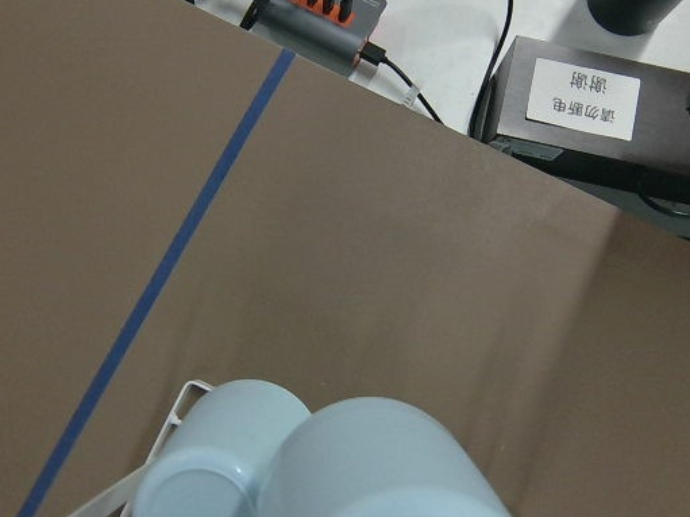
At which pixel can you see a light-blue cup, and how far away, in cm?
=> <384, 479>, 15.9 centimetres
